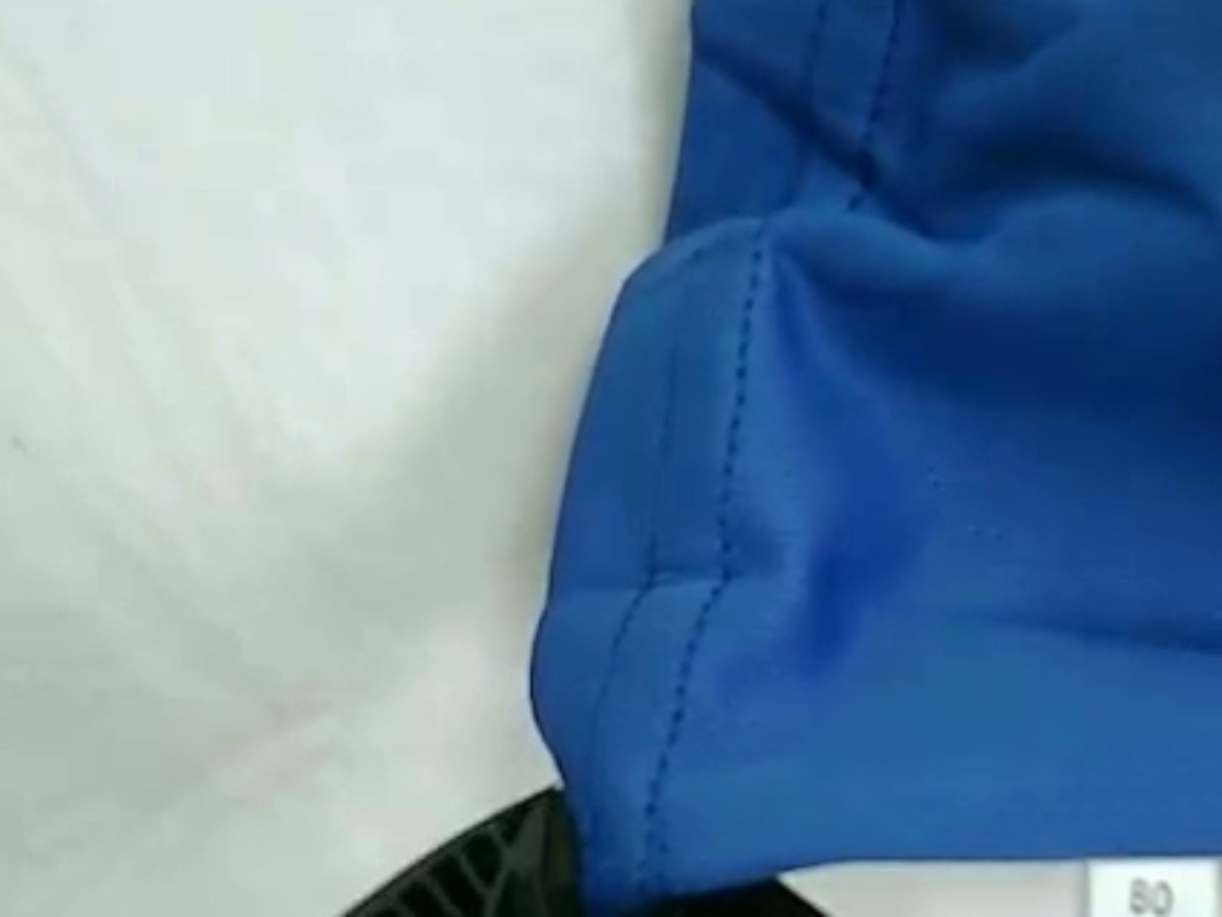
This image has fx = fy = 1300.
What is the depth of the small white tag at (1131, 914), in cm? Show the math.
Actual size ~ 1.7 cm
Endpoints: (1087, 914), (1214, 914)
Apparent size = 1214 - 1087 = 127 px
Distance from the camera = focal length * actual size / apparent size = 1300 * 1.7 / 127 = 17.4 cm
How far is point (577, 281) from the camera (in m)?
0.153
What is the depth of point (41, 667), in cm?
17.4
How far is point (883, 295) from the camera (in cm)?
14.7
